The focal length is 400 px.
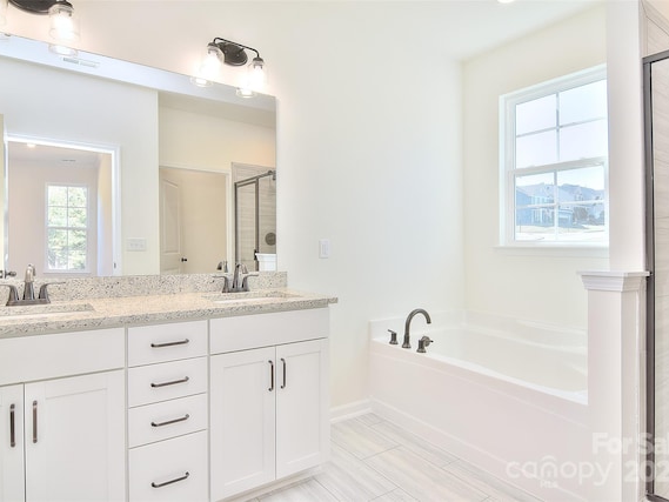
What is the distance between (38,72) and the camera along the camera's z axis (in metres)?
1.79

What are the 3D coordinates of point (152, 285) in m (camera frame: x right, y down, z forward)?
(-0.92, 0.17, 2.03)

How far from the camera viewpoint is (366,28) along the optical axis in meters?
2.73

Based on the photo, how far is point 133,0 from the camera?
1962 mm

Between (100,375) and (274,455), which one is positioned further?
(274,455)

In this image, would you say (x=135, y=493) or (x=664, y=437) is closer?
(x=135, y=493)

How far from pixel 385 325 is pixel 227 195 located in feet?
4.55

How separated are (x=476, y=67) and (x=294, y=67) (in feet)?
5.22

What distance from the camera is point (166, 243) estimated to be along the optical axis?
2.07m

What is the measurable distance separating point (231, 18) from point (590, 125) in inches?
91.5

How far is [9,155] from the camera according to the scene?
68.6 inches

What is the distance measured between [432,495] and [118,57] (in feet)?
8.36

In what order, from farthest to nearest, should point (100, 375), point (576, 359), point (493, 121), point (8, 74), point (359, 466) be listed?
point (493, 121) → point (576, 359) → point (359, 466) → point (8, 74) → point (100, 375)

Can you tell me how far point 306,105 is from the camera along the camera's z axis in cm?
252

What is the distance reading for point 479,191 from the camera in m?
3.21

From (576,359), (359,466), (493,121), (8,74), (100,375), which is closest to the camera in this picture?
(100,375)

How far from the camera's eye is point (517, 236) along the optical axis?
3.02m

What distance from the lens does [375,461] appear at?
213 centimetres

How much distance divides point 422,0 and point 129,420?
2714 millimetres

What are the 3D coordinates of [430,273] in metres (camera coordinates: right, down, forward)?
(0.75, 0.17, 3.10)

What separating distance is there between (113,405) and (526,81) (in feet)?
10.4

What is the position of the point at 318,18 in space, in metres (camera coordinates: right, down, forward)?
(-0.10, -1.47, 2.54)

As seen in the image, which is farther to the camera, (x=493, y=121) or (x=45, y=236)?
(x=493, y=121)
